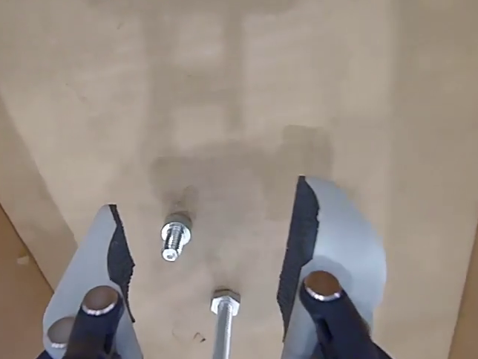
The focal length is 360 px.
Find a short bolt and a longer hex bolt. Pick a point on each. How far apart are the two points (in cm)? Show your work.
Short bolt: at (174, 239), depth ≈ 15.1 cm
Longer hex bolt: at (223, 331), depth ≈ 16.5 cm
Gap across the image ≈ 4.8 cm
Depth gap = 16.5 - 15.1 = 1.4 cm
Distance = √(gap across the image² + depth gap²) = √(4.8² + 1.4²) = 5.0 cm
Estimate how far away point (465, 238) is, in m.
0.152
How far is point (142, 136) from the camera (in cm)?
13.8
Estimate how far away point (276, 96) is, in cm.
12.7
